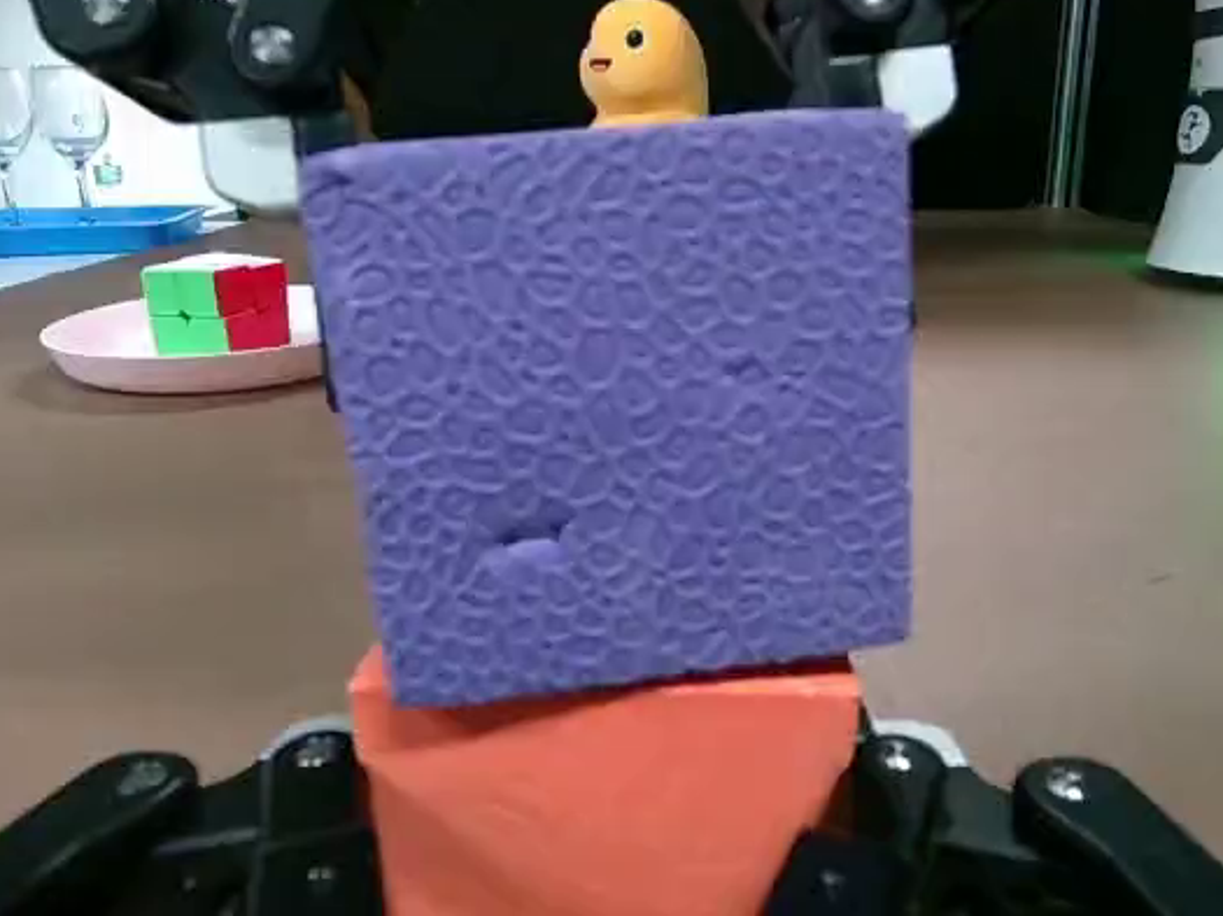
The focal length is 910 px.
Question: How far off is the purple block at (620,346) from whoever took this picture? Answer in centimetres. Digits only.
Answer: 8.3

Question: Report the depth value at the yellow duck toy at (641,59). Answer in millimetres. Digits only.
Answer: 799

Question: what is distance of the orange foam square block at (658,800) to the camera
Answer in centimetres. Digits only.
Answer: 9.7

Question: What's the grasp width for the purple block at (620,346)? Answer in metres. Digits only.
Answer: 0.054

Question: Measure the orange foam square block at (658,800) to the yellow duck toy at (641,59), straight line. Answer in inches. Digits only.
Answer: 30.4

